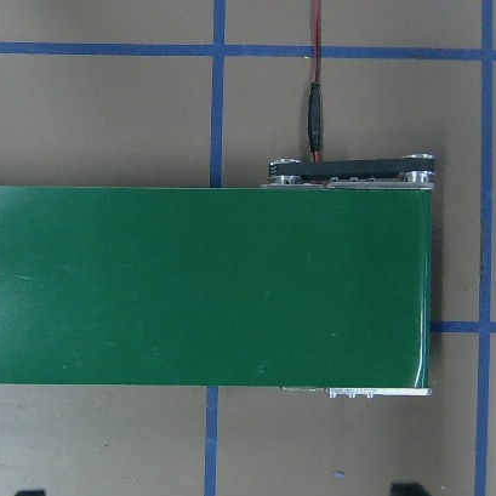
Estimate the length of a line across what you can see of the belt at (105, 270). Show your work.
Physical size: about 14.6 cm
Edges: (104, 384), (107, 188)
Apparent size = sqrt((107 - 104)^2 + (384 - 188)^2) = 196 px
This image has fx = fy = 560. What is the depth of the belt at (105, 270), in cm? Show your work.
Depth = focal length * physical size / apparent size = 560 * 14.6 / 196 = 41.7 cm
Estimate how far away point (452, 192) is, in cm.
48.3
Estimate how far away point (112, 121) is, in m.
0.481
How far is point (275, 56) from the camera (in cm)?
48.1
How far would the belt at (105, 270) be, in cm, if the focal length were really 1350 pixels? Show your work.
Depth = focal length * physical size / apparent size = 1350 * 14.6 / 196 = 100.6 cm
